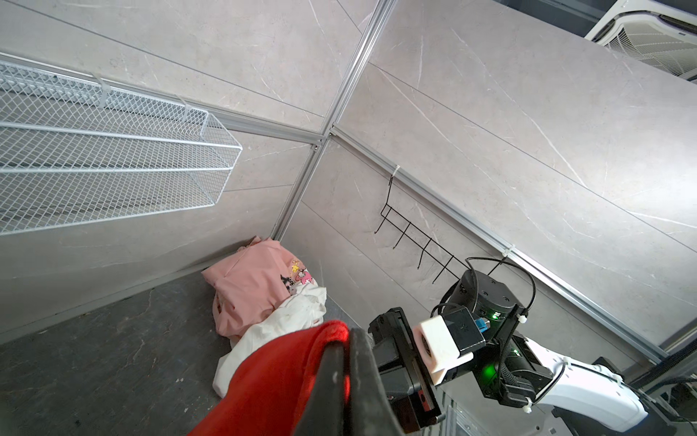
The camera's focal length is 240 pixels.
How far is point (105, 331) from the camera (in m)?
0.47
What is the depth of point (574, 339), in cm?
62.2
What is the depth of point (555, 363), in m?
0.31
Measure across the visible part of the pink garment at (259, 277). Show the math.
Physical size ~ 28.0 cm
Endpoints: (212, 309), (293, 255)
Size in the image = sqrt((293 - 212)**2 + (309 - 255)**2) = 97 px
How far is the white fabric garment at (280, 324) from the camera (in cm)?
58.1
